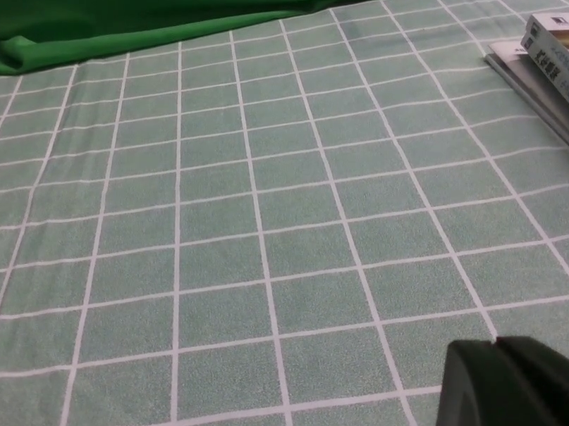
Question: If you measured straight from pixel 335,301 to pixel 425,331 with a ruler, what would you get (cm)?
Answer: 4.7

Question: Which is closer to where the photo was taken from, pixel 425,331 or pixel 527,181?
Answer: pixel 425,331

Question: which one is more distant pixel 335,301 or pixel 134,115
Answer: pixel 134,115

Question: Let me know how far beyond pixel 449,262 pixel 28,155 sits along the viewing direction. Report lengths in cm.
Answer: 13.0

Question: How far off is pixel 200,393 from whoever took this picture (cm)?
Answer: 28.9

